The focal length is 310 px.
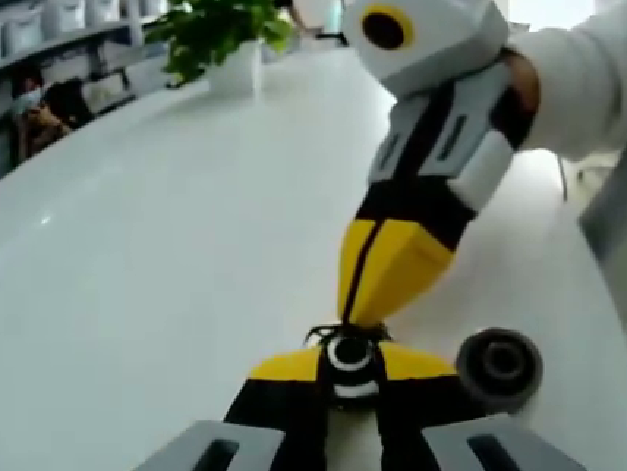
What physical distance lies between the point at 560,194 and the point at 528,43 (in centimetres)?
16.4

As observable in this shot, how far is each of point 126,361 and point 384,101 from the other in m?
0.517

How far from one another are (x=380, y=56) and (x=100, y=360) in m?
0.234

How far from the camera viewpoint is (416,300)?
0.165 meters

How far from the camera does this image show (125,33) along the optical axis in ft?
5.500

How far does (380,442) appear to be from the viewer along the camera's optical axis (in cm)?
10.6

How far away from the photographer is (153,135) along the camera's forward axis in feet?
1.660

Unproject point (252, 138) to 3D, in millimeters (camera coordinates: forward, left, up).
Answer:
(407, 85, 130)

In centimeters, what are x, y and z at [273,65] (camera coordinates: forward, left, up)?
(112.1, 17.6, 68.0)

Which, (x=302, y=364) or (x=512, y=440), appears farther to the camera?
(x=302, y=364)

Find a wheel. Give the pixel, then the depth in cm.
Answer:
(350, 369), 11.5 cm

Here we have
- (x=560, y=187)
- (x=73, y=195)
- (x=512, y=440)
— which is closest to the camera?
(x=512, y=440)

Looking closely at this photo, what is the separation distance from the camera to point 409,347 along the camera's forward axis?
0.142 metres

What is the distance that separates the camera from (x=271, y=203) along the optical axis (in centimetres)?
26.4

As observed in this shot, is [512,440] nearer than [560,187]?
Yes

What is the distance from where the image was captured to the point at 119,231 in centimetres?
25.6

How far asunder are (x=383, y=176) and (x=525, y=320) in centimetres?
11.3

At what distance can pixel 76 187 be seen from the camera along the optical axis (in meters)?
0.366
